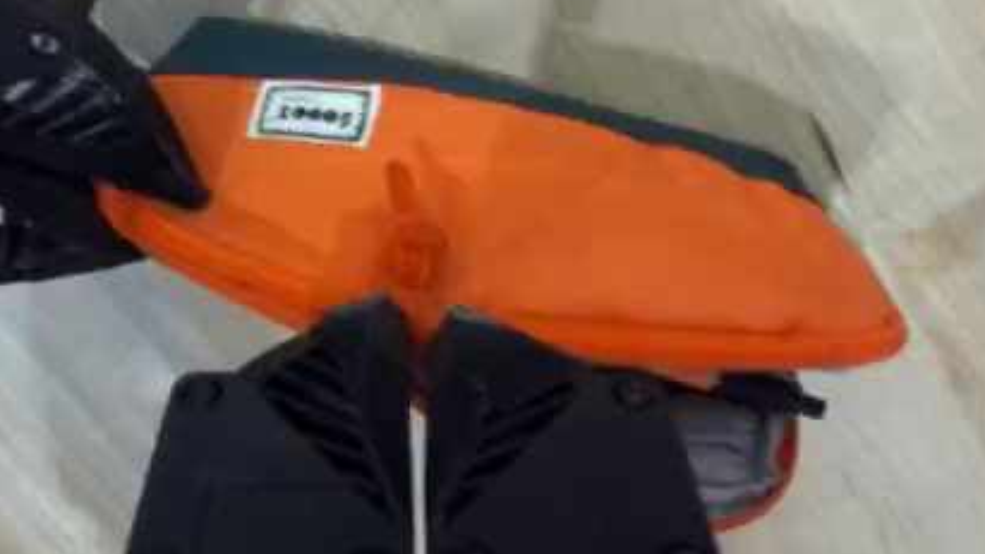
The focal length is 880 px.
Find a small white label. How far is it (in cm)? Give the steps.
Location: (312, 111)
Endpoints: (256, 107), (373, 117)
Span in pixels = √((373 − 256)² + (117 − 107)²) = 117 px
Actual span ≈ 3.5 cm
Distance from the camera = focal length × actual span ÷ span in pixels = 880 × 3.5 ÷ 117 = 26.3 cm
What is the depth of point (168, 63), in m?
0.273
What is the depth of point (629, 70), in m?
0.277
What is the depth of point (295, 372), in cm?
14.9
